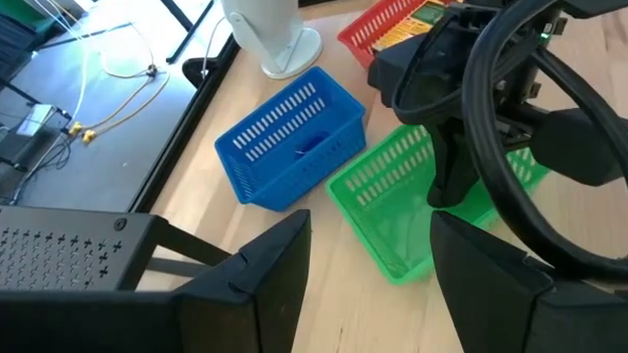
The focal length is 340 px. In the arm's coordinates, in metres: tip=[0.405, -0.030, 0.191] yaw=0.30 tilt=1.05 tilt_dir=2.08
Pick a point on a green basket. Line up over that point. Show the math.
Green basket: pixel (379, 188)
Going straight down, the gripper lands at: (442, 343)
Error right in the image ≈ -0.034 m
Error up in the image ≈ 0.134 m
Image right, in the arm's axes = (cos(yaw), sin(yaw)) = (cos(0.30), sin(0.30)) = (0.955, 0.296)
Image up, in the arm's axes = (-sin(yaw), cos(yaw)) = (-0.296, 0.955)
Move = error right × image right + error up × image up = -0.034 × (0.955, 0.296) + 0.134 × (-0.296, 0.955) = (-0.072, 0.118) m
Target = tip + move = (0.405, -0.030) + (-0.072, 0.118) = (0.333, 0.088) m
Distance to move = √((-0.072)² + 0.118²) = 0.138 m
Lined up already (within 0.02 m)? 0.138 ≥ 0.02, so no
